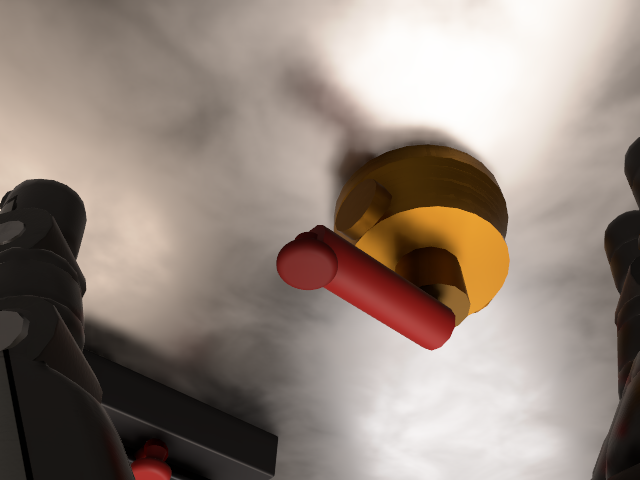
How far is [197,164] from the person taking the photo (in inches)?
9.72

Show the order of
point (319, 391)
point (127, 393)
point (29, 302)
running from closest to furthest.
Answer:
1. point (29, 302)
2. point (127, 393)
3. point (319, 391)

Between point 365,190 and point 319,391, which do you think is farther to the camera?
point 319,391

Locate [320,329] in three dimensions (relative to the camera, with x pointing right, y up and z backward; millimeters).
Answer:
(0, -51, -313)

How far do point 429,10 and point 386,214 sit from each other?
77mm

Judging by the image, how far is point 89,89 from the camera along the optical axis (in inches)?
8.90

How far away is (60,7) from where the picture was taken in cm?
20.6

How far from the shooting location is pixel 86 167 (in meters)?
0.250

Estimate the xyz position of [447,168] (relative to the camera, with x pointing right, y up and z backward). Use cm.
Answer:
(5.3, 3.0, -22.7)

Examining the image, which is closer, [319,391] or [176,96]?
[176,96]

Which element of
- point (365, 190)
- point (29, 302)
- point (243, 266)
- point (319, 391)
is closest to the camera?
point (29, 302)

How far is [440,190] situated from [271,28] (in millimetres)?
91

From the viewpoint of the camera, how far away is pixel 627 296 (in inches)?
4.84

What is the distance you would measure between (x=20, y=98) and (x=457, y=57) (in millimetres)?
180

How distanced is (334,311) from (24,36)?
193 mm

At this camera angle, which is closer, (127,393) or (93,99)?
(93,99)

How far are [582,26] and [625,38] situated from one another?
18 mm

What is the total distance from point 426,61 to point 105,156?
5.71 inches

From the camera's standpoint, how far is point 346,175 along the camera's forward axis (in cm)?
24.8

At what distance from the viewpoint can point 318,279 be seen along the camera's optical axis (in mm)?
177

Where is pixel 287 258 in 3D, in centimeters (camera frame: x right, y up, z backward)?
(-1.0, -0.6, -17.2)

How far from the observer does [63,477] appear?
0.069 metres

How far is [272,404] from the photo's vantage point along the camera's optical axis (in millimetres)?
360
